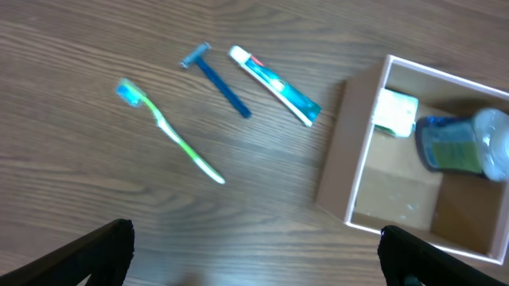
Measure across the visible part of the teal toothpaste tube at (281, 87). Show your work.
True size ≈ 14.4 cm
Opposite edges: (235, 46), (315, 118)
Apparent size = √((315 - 235)² + (118 - 46)²) = 108 px
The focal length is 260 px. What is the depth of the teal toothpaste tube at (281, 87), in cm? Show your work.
Depth = focal length × true size / apparent size = 260 × 14.4 / 108 = 34.7 cm
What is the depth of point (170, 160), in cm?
34.6
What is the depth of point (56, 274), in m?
0.06
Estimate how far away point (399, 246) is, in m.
0.08
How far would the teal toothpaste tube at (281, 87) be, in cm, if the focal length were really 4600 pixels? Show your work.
Depth = focal length × true size / apparent size = 4600 × 14.4 / 108 = 613.3 cm
